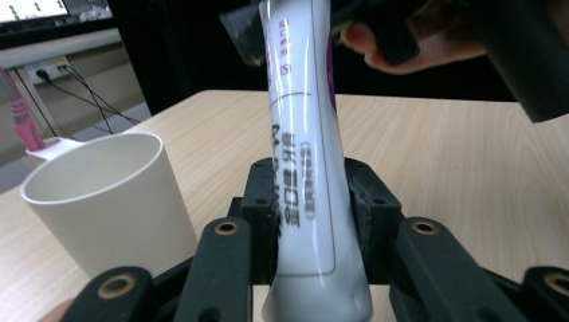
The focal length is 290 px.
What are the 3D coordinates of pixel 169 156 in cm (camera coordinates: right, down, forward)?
(-15.0, -0.7, 38.1)

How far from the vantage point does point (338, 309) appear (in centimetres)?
6.7

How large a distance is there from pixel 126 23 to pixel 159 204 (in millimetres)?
1269

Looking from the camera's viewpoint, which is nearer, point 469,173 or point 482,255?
point 482,255

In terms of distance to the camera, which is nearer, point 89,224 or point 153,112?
point 89,224

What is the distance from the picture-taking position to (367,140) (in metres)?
0.342

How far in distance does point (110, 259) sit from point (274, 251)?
137 mm

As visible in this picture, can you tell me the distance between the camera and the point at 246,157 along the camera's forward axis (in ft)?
1.143

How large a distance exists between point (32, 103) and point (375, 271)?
1732 millimetres

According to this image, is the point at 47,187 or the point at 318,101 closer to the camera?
the point at 318,101

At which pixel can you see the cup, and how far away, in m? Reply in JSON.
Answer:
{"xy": [101, 195], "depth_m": 0.144}

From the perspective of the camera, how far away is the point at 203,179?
32.1 centimetres

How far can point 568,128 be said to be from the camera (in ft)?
1.001

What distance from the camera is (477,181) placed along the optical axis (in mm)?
254

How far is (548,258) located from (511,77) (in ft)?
0.390

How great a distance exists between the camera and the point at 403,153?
0.308m

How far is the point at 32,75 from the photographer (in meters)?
1.294

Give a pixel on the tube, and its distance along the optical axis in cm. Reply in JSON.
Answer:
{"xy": [302, 167], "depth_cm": 8.0}

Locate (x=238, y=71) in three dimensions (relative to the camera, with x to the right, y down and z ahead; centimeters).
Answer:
(-20.8, -40.3, 130.9)
